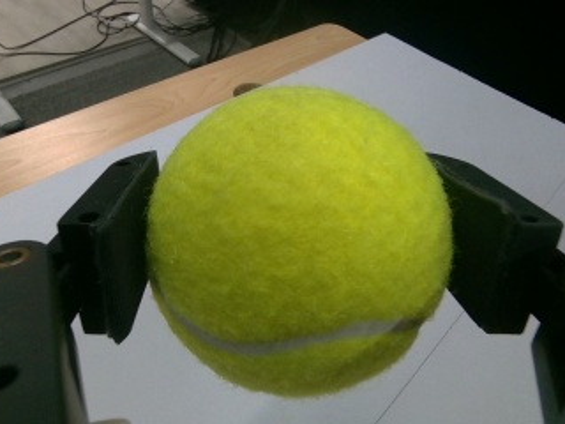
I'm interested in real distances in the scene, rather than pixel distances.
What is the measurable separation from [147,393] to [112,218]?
181 millimetres

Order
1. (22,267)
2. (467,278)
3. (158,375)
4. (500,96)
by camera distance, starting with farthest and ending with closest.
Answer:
(500,96) > (158,375) > (467,278) > (22,267)

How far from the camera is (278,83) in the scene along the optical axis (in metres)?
0.46

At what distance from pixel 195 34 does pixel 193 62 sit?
346 millimetres

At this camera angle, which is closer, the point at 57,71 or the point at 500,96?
the point at 500,96

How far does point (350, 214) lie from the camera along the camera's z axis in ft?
0.23

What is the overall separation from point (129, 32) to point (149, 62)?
1.062 feet

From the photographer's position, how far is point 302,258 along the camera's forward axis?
0.230 feet

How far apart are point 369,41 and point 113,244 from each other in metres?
0.57

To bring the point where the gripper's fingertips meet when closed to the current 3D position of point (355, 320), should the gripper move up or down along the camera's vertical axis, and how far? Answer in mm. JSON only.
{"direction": "down", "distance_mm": 25}

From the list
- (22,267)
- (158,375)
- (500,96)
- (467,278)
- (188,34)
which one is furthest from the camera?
(188,34)

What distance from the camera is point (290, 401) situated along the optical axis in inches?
8.88

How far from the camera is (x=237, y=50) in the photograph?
190.9 cm

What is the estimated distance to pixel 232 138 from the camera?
0.08 m

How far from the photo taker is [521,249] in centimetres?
8.0

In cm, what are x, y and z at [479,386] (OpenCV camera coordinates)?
(12.5, 11.1, 24.9)

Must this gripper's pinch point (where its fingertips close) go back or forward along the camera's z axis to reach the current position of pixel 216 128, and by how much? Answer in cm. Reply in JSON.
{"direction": "back", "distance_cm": 2.8}

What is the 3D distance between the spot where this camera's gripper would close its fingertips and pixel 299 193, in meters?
0.04

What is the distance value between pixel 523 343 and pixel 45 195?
0.38 meters

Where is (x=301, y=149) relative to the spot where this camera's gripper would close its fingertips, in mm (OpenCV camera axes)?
(4, -7, -35)

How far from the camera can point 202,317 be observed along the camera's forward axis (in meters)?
0.08

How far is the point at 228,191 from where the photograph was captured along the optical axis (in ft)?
0.24

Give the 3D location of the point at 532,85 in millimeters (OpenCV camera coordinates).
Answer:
(465, -235, 734)

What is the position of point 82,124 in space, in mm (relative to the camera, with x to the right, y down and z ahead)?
(-213, -93, 395)

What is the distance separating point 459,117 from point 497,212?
421mm

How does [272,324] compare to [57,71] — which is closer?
[272,324]

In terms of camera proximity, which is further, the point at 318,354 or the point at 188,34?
the point at 188,34
